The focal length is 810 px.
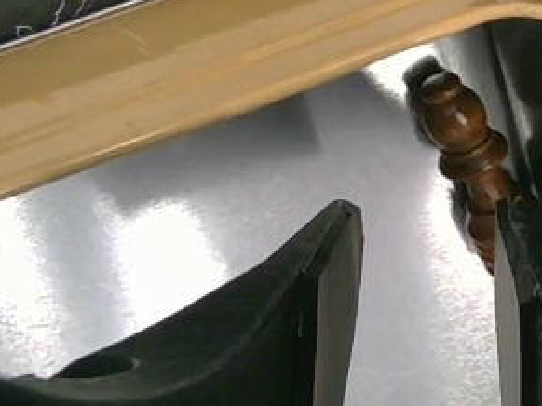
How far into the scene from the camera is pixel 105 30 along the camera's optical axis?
0.463 ft

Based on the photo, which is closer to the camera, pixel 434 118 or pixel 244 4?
pixel 244 4

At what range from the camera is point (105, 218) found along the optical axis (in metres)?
0.168

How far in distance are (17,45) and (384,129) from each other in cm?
6.9

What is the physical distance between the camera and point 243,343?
0.282 ft

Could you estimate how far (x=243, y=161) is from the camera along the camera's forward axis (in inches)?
6.54

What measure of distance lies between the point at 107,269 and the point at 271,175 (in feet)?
0.121

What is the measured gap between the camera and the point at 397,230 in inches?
7.09

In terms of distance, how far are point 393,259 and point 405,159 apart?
2.6cm

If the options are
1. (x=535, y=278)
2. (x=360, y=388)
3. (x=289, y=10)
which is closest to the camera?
(x=535, y=278)

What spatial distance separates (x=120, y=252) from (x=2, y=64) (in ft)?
0.151

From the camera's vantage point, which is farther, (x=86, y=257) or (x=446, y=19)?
(x=86, y=257)

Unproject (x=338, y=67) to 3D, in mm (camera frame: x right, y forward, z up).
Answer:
(9, 103, 17)

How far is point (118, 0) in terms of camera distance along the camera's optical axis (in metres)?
0.152

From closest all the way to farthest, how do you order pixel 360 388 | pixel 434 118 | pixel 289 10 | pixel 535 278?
1. pixel 535 278
2. pixel 289 10
3. pixel 434 118
4. pixel 360 388

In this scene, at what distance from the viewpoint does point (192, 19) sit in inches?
5.10

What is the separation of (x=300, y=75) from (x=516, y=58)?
69mm

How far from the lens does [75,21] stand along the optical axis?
0.149 meters

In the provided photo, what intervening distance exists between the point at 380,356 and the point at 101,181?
0.257 feet

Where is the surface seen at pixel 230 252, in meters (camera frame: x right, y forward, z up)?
(-0.008, 0.176, -0.010)

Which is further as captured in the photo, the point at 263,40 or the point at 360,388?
the point at 360,388

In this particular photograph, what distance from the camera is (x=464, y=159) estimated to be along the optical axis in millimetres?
159

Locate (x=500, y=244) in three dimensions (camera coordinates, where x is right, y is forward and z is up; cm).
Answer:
(4.2, 14.5, -0.8)
